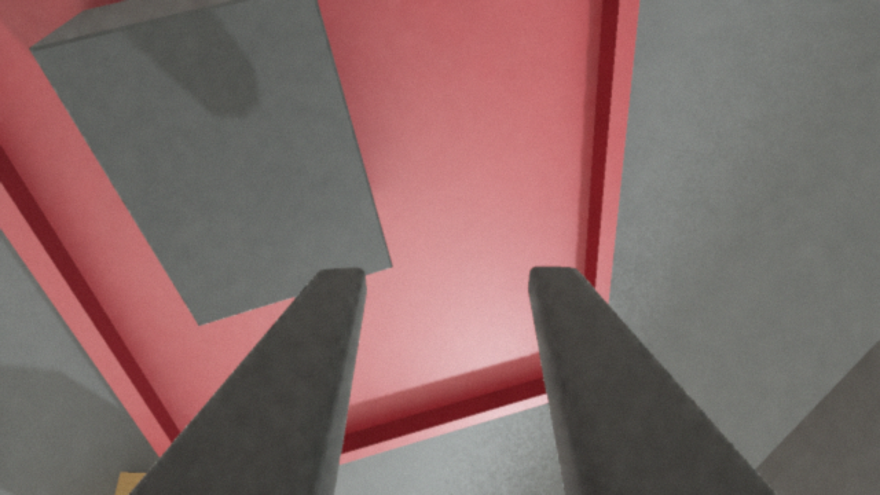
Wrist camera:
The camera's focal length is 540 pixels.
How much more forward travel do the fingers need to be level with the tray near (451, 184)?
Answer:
Around 50mm forward.
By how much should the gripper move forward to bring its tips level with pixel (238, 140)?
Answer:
About 10mm, forward only.
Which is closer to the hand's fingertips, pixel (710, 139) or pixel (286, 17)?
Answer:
Pixel (286, 17) is nearest.
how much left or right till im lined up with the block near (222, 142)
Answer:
Looks like 38mm left.
